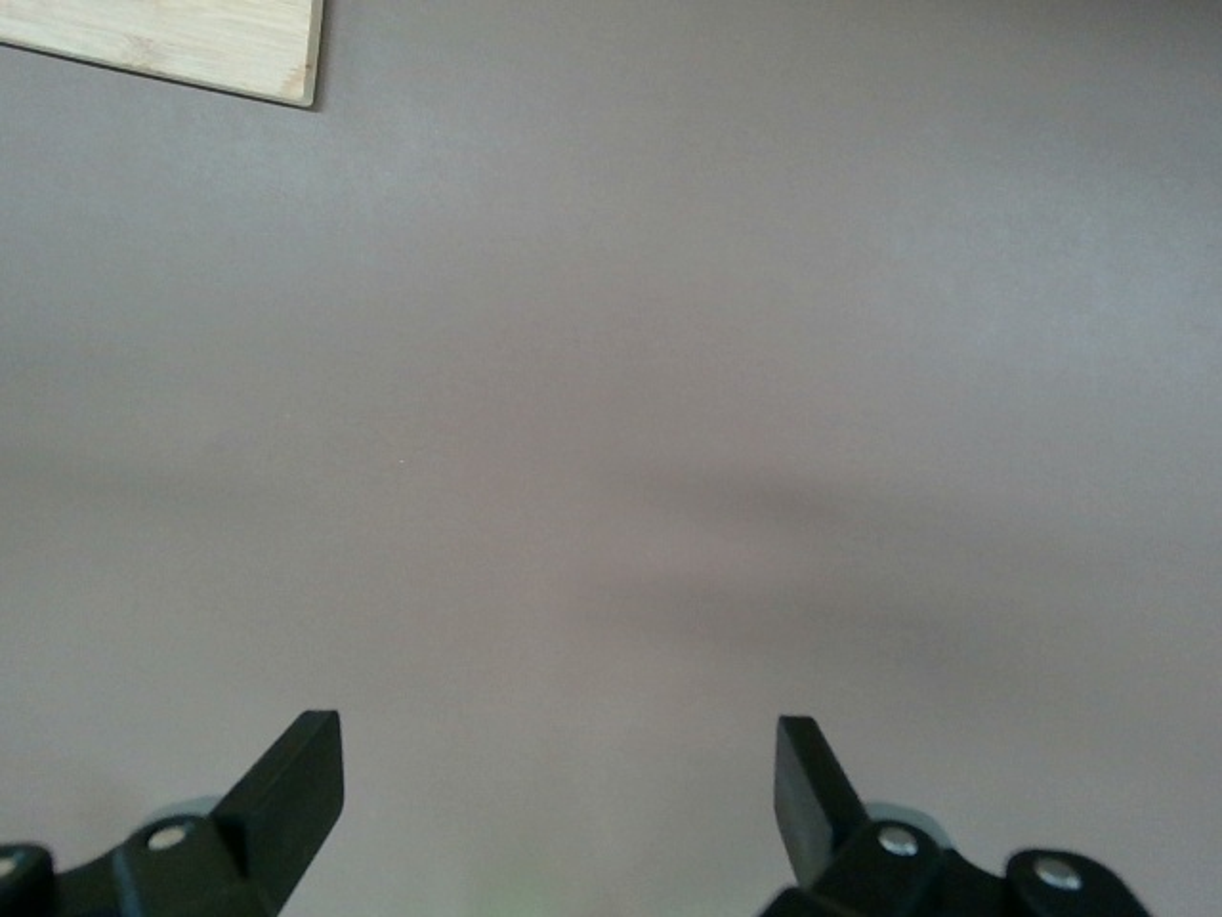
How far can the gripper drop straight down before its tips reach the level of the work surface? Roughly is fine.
roughly 0.37 meters
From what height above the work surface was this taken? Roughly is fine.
roughly 0.52 meters
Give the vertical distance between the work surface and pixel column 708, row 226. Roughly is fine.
roughly 0.00 meters
